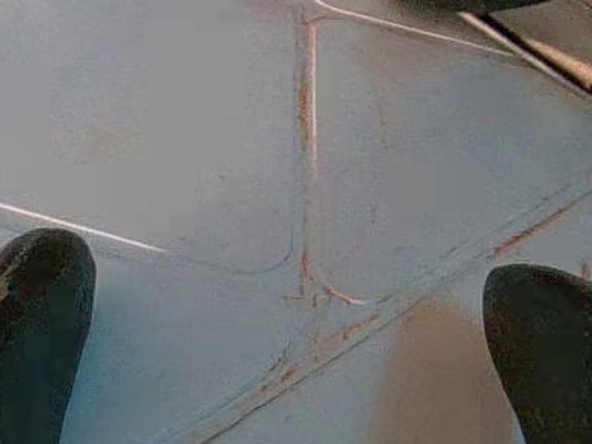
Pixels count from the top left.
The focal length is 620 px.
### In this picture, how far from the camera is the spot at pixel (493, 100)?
6.6in

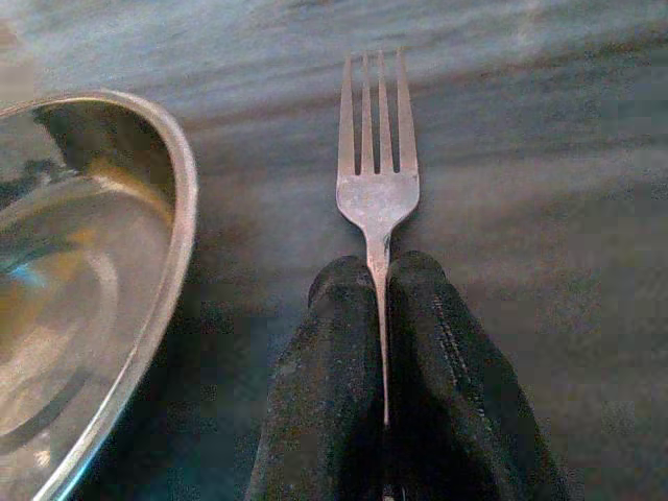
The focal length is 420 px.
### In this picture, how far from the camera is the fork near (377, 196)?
4.6in

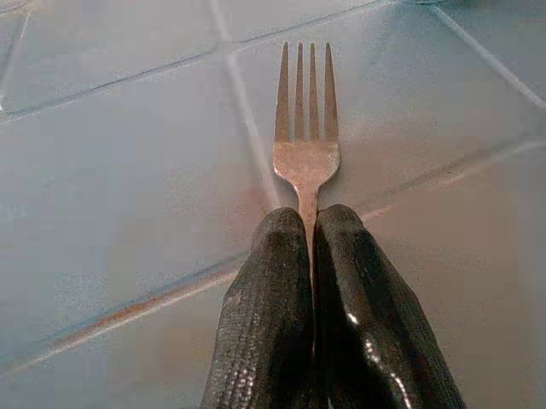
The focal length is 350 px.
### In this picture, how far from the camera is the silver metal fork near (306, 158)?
4.9in

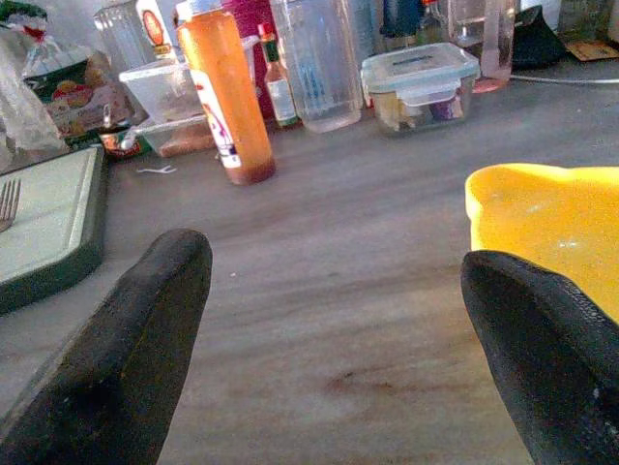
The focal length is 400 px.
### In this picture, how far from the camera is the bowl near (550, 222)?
7.6in

